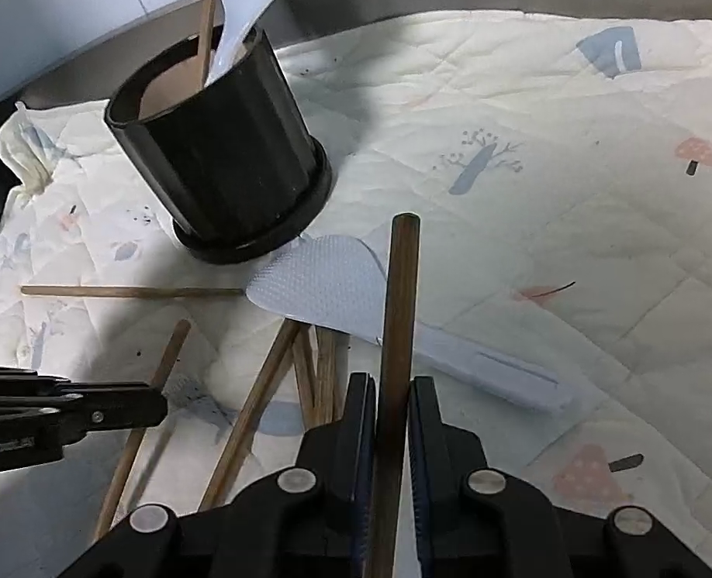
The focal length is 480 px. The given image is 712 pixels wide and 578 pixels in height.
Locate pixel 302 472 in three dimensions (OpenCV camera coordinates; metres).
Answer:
(-0.010, 0.034, 0.084)

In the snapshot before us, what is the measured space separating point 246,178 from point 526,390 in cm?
17.6

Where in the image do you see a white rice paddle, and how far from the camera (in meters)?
(323, 281), 0.256 meters

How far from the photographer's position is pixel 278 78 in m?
0.239

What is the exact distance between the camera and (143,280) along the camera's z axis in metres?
0.303

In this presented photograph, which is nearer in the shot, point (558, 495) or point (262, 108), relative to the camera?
point (558, 495)

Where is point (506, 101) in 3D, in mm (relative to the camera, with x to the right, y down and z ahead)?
(102, -128, 294)

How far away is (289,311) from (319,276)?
2.5 centimetres

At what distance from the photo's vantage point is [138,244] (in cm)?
32.8

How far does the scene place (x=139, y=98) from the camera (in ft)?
0.851

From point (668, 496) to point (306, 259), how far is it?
217 mm

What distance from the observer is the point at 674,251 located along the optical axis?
19.9cm

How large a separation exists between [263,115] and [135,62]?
22.3 cm

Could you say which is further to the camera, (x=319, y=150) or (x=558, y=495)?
(x=319, y=150)

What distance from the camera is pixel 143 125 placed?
0.205m

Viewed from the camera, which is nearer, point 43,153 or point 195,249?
point 195,249

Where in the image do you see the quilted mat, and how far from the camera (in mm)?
(695, 207), 207 mm

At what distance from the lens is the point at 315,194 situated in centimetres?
28.3

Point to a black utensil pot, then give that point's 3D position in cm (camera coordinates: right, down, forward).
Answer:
(222, 159), at (-6.9, -6.6, 23.1)

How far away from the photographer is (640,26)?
25.4cm
